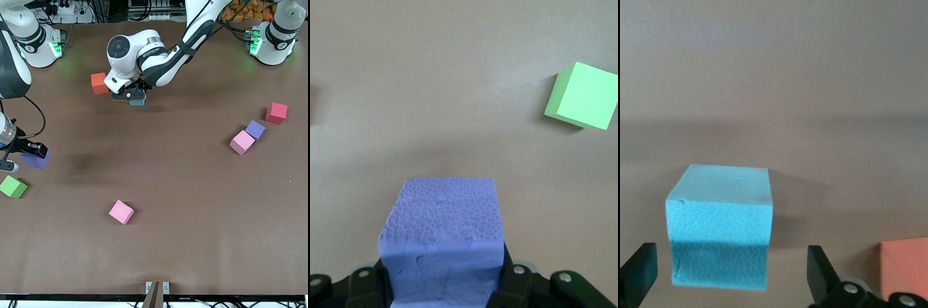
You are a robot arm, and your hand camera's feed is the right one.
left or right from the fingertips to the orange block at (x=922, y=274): right
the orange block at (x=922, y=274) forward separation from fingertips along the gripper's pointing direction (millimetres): 9
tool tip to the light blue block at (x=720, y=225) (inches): 1.5
